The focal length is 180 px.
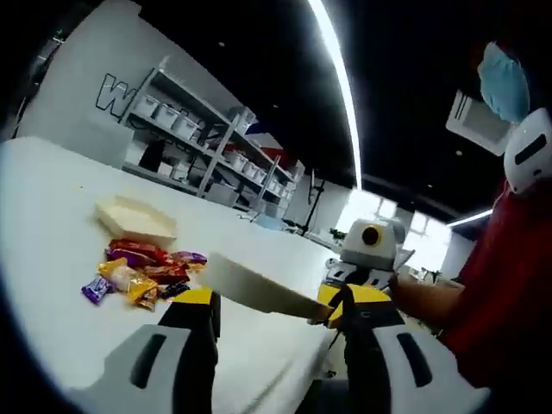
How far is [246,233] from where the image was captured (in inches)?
32.81

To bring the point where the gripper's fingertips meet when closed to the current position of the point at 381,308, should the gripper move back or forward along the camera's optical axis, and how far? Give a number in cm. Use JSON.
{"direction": "back", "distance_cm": 5.2}

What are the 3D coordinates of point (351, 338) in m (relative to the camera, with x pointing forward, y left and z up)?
(0.064, -0.033, -0.061)

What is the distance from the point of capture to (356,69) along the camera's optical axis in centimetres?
163.0

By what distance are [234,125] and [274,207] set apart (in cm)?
170.5

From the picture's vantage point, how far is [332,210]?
5559 millimetres

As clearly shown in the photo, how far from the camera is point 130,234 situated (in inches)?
8.47

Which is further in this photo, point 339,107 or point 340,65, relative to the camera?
point 339,107

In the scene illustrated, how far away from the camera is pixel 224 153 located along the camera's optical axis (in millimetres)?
3005

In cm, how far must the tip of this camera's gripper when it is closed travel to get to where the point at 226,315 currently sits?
14.5

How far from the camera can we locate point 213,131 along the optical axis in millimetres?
2910

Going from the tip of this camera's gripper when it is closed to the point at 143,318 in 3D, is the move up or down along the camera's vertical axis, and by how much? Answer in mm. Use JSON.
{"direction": "down", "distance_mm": 64}

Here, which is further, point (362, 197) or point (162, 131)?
point (362, 197)

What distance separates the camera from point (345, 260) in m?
0.227

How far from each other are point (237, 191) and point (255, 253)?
3419 mm

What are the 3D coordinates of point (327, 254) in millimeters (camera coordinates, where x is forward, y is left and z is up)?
(1312, -358, -347)

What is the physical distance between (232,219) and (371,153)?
3.627 metres

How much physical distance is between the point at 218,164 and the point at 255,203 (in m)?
1.248

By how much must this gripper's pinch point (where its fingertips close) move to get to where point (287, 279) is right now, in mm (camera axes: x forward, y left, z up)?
(336, -24, -139)

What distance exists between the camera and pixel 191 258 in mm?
286

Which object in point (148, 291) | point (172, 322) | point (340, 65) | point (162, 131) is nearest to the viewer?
point (172, 322)

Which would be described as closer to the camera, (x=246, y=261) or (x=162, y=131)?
(x=246, y=261)

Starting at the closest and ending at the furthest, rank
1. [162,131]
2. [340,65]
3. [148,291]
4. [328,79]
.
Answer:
[148,291] < [340,65] < [162,131] < [328,79]

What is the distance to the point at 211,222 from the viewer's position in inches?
28.01

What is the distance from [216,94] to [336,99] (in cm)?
201.7

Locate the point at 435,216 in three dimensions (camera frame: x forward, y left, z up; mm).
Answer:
(4123, -4876, -254)

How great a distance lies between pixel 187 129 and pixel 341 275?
2424 millimetres
